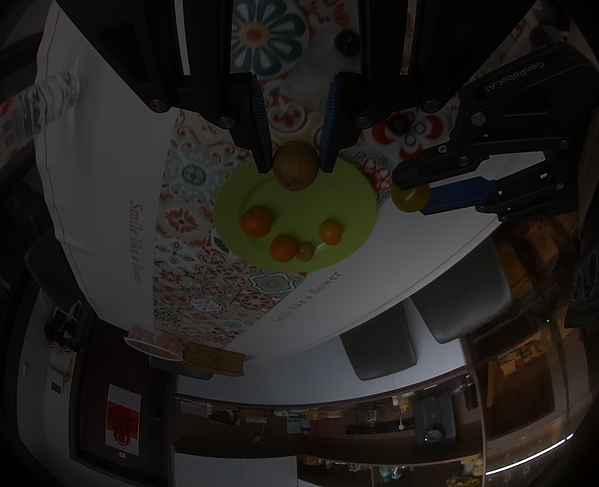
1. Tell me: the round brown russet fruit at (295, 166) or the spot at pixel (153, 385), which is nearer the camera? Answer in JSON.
{"value": "round brown russet fruit at (295, 166)"}
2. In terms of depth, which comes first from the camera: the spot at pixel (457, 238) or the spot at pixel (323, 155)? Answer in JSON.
{"value": "spot at pixel (323, 155)"}
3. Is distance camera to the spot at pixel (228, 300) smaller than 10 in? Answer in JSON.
{"value": false}
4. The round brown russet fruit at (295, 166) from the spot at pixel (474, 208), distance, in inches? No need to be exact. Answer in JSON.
{"value_in": 15}
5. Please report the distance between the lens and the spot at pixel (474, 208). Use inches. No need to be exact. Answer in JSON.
{"value_in": 13}
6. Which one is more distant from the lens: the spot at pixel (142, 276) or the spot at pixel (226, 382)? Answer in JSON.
{"value": "spot at pixel (226, 382)"}
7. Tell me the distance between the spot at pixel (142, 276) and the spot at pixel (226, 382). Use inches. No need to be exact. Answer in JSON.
{"value_in": 61}
